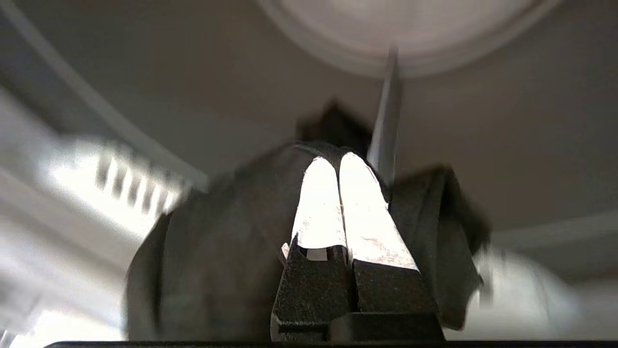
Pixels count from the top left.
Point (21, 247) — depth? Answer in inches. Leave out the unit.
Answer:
8.6
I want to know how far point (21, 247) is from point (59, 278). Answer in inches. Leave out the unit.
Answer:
1.3
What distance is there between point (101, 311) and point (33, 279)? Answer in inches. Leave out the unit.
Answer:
2.0
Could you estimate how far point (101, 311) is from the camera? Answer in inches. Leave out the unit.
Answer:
9.7
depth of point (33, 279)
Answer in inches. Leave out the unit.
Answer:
9.0
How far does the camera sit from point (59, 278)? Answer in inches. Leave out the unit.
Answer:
9.2
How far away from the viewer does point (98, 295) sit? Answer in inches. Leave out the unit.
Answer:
9.7
